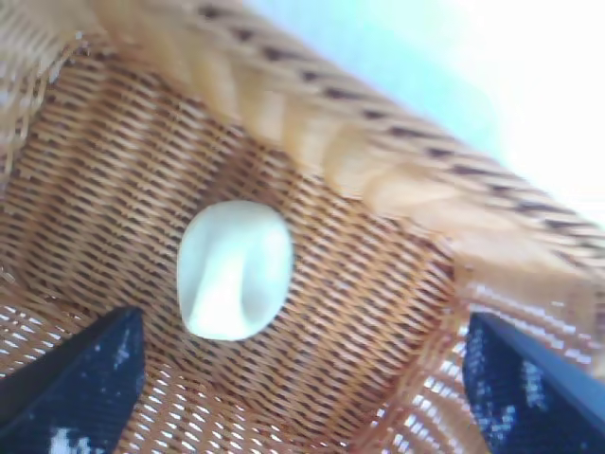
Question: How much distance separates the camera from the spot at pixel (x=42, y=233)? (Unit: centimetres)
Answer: 23.5 centimeters

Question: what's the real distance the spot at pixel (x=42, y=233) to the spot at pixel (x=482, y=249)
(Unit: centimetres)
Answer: 20.3 centimeters

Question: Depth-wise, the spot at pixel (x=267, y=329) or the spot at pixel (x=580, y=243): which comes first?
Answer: the spot at pixel (x=580, y=243)

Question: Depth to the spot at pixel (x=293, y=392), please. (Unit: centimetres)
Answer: 25.0 centimeters

